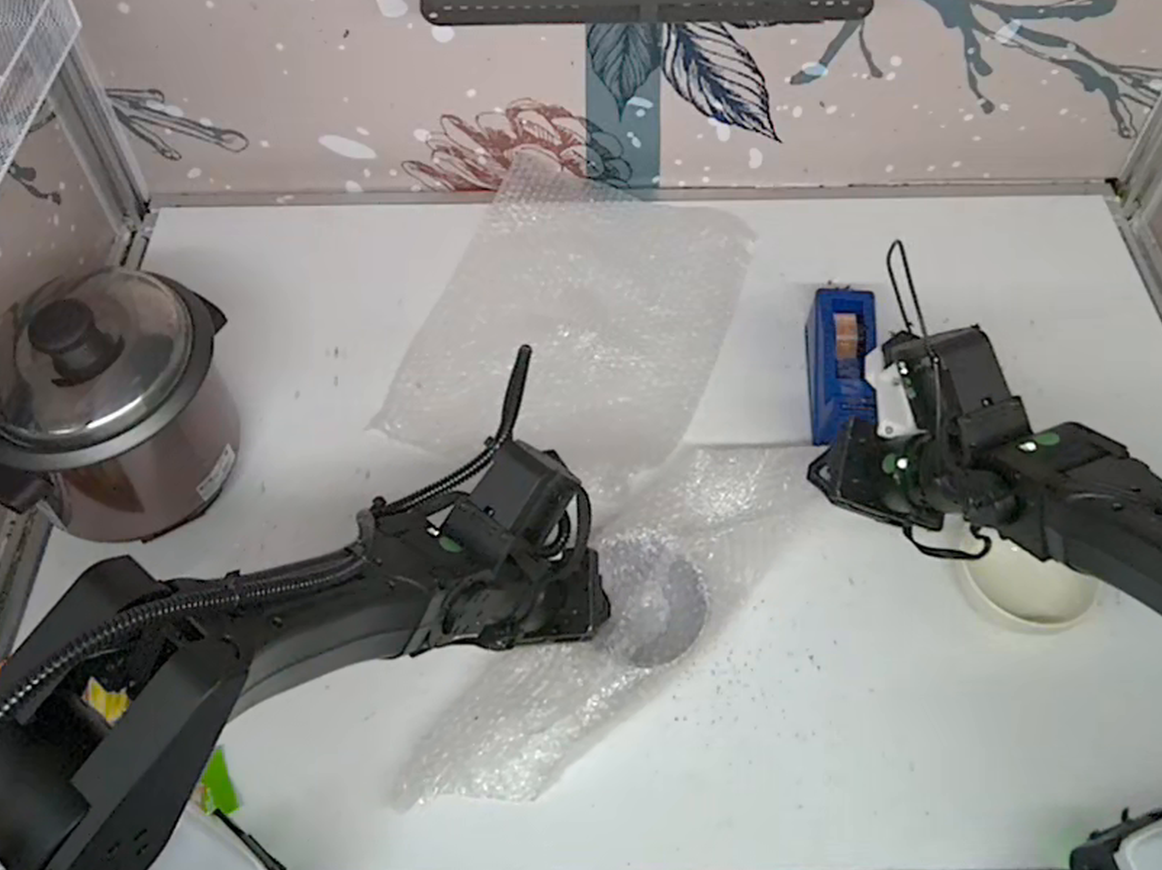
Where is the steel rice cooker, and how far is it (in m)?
(97, 400), 0.856 m
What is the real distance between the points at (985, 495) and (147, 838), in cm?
48.8
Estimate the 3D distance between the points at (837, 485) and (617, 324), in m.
0.380
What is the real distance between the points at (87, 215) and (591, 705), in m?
0.826
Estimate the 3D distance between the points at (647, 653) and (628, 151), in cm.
61.2
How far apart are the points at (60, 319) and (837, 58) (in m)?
0.812
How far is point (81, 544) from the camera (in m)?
0.943
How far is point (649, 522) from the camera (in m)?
0.884
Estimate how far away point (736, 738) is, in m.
0.849
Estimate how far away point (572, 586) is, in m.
0.799
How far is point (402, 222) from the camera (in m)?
1.245
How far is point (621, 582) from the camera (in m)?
0.884
